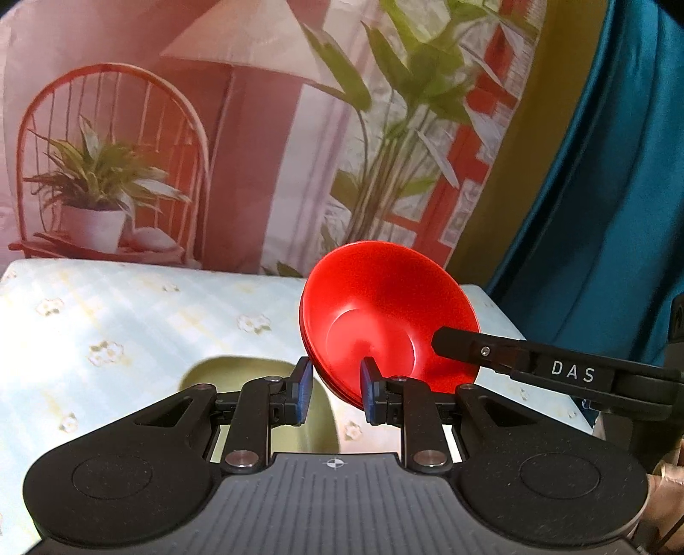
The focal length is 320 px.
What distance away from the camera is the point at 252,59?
13.31 inches

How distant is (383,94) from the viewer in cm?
40.6

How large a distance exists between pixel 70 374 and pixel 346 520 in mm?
338

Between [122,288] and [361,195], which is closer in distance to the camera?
[122,288]

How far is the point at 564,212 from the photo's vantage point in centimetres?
54.1

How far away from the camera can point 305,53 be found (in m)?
0.349

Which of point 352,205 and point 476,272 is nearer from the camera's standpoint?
point 352,205

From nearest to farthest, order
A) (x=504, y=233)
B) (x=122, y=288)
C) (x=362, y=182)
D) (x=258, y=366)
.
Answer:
(x=258, y=366) → (x=122, y=288) → (x=362, y=182) → (x=504, y=233)

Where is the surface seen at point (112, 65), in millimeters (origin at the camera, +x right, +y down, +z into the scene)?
(-314, -316, 278)

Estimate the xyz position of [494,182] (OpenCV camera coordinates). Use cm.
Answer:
(30.1, -20.7, 53.1)

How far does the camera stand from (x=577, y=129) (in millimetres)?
464

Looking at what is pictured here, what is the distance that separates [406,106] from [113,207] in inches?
19.01

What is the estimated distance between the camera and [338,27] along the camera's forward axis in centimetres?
33.2

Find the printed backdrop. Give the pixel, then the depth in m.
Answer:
(257, 128), 0.401 m

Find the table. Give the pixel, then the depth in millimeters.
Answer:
(128,316), 326 millimeters

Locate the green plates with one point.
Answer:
[240,376]

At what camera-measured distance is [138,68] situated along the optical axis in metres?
0.297

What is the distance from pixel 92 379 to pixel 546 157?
2.709ft

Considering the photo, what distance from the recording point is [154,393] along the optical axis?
26.3cm

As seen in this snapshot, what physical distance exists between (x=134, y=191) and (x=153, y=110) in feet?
0.418
